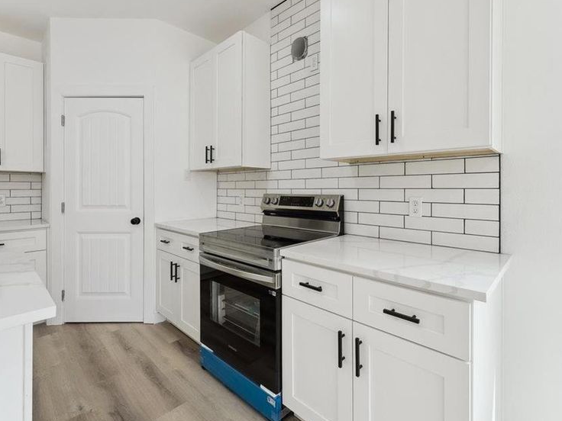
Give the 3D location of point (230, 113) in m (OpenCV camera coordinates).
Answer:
(-0.40, -0.77, 2.65)

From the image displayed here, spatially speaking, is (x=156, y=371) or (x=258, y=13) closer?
(x=156, y=371)

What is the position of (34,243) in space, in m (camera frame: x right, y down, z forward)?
(-2.12, 0.29, 2.95)

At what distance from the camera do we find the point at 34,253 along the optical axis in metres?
2.95

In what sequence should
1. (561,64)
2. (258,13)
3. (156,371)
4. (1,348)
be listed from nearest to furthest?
(1,348) → (561,64) → (156,371) → (258,13)

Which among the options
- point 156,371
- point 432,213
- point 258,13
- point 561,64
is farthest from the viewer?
point 258,13

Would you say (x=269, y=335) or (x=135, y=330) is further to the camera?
(x=135, y=330)

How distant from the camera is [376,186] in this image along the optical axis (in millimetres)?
2002

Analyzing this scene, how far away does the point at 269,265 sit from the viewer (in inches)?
66.7

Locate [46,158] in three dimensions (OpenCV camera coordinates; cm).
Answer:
(-215, -48, 313)

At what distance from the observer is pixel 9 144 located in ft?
9.92

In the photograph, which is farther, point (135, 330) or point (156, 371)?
point (135, 330)

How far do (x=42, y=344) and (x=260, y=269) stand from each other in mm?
2077

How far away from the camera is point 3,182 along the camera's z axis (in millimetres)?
3249

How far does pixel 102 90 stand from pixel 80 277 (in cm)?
166

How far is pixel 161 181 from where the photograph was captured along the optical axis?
3.07m

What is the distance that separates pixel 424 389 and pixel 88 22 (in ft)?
11.9

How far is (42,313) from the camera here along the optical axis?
0.90m

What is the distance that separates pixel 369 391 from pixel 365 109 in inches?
50.0

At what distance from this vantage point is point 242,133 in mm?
2577

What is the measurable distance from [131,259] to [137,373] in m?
1.08

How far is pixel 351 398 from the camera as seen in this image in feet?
4.57

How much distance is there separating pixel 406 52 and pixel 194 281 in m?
1.95
